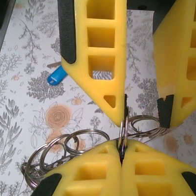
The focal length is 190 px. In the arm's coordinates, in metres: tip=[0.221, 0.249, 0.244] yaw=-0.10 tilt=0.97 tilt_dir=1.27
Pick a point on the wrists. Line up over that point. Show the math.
Wrists: pixel (93, 131)
Going straight down, the gripper lands at: (77, 173)
Gap right in the picture ≈ 0.020 m
Gap up in the picture ≈ 0.060 m
Picture right, in the arm's axes = (cos(yaw), sin(yaw)) = (cos(-0.10), sin(-0.10)) = (0.995, -0.100)
Picture up, in the arm's axes = (-sin(yaw), cos(yaw)) = (0.100, 0.995)
Move = gap right * picture right + gap up * picture up = 0.020 * (0.995, -0.100) + 0.060 * (0.100, 0.995) = (0.026, 0.058) m
New position = tip + move = (0.221, 0.249) + (0.026, 0.058) = (0.247, 0.307) m
Length of the move = sqrt(0.026^2 + 0.058^2) = 0.064 m
Lined up to begin with (within 0.02 m)? 0.064 >= 0.02, so no
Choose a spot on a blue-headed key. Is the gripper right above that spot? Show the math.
Blue-headed key: pixel (57, 76)
Going straight down, the gripper lands at: (77, 173)
Gap right in the picture ≈ -0.049 m
Gap up in the picture ≈ 0.156 m
Picture right, in the arm's axes = (cos(yaw), sin(yaw)) = (cos(-0.10), sin(-0.10)) = (0.995, -0.100)
Picture up, in the arm's axes = (-sin(yaw), cos(yaw)) = (0.100, 0.995)
Move = gap right * picture right + gap up * picture up = -0.049 * (0.995, -0.100) + 0.156 * (0.100, 0.995) = (-0.033, 0.160) m
New position = tip + move = (0.221, 0.249) + (-0.033, 0.160) = (0.188, 0.409) m
Length of the move = sqrt((-0.033)^2 + 0.160^2) = 0.163 m
Lined up (within 0.02 m)? 0.163 >= 0.02, so no
